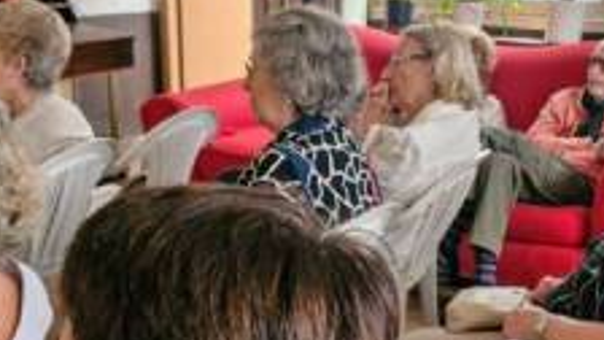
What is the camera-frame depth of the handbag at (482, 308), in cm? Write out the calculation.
Edges: (446, 305), (527, 300)
Actual size across the view ~ 18.0 cm
Apparent size = sqrt((527 - 446)**2 + (305 - 300)**2) = 81 px
Focal length ~ 950 px
Distance from the camera = focal length * actual size / apparent size = 950 * 18.0 / 81 = 211.1 cm
